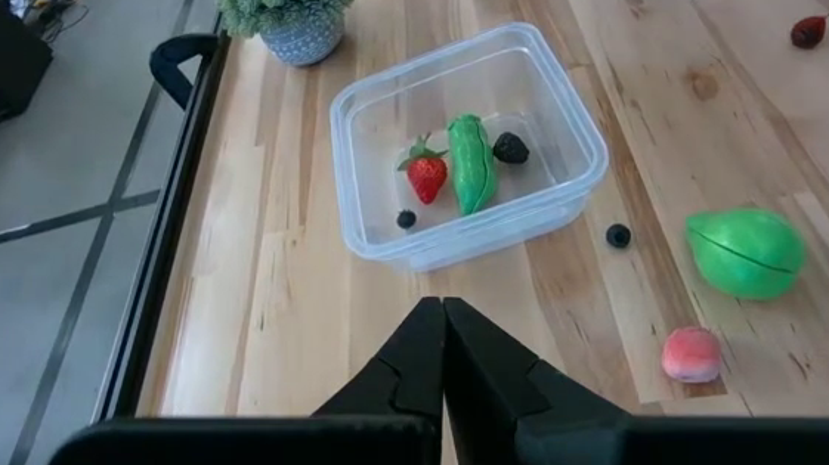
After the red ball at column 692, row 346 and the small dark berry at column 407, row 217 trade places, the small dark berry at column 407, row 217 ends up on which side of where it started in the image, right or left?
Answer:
right
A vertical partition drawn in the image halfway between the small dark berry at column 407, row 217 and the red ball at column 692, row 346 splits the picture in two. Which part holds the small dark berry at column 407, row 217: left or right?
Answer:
left
